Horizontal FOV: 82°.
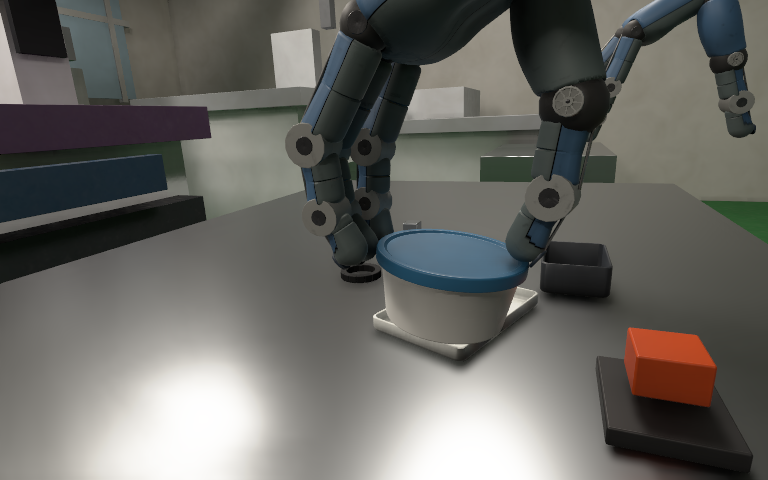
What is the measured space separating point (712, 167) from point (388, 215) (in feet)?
19.630

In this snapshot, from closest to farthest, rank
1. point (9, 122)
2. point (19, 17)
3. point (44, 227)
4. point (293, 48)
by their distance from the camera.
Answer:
point (9, 122)
point (44, 227)
point (19, 17)
point (293, 48)

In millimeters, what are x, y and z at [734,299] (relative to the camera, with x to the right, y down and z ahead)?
(457, 78, 573)

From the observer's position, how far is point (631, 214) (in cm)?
105.4

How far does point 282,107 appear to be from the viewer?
123.57 inches

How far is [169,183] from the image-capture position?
8.137ft

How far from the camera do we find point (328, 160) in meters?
0.261

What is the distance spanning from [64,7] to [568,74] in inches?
282.36

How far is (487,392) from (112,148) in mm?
2331

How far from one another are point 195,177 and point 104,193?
1.831 m

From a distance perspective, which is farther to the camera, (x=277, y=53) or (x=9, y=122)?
(x=277, y=53)

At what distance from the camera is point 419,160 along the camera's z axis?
349.4 centimetres

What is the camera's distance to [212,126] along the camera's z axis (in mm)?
3403

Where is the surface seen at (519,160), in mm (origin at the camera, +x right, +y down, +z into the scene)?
(701, -411, 2271)

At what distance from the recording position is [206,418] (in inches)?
15.15

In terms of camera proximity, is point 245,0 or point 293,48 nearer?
point 293,48

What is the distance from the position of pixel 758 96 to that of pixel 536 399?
5.964 m

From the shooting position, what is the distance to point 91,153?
80.96 inches

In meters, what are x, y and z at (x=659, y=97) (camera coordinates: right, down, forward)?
(3.117, -1.612, 4.966)

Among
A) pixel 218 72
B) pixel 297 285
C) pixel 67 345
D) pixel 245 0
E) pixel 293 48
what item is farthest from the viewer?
pixel 218 72

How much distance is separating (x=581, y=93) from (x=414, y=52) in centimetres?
9.4

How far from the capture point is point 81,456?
346 mm
